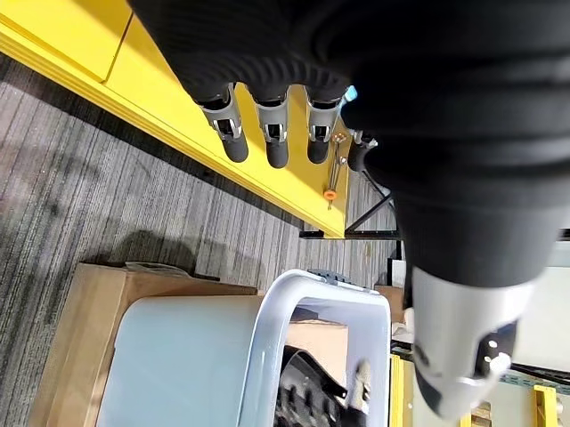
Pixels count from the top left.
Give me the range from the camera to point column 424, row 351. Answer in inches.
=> About 3.1 inches.
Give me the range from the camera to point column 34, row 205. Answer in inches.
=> About 17.0 inches.
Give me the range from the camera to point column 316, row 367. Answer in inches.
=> About 13.8 inches.
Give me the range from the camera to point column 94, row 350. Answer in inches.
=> About 15.1 inches.
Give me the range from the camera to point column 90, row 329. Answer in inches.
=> About 15.8 inches.
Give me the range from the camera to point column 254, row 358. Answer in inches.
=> About 9.1 inches.
